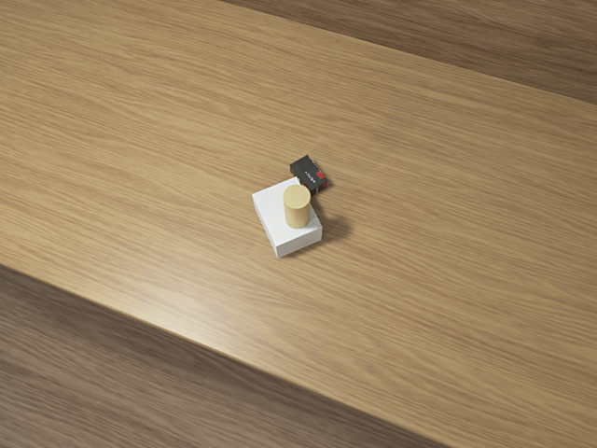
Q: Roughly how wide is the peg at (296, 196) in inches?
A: 1.3 in.
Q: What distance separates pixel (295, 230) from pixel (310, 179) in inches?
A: 3.6 in.
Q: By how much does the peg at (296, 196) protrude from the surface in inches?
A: 2.4 in.
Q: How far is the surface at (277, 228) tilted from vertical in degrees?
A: 90 degrees.
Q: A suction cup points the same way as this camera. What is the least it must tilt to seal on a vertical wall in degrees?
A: 66 degrees.
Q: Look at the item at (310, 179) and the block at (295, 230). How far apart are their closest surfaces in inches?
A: 0.4 in.
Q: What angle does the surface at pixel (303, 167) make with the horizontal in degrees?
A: 0 degrees.
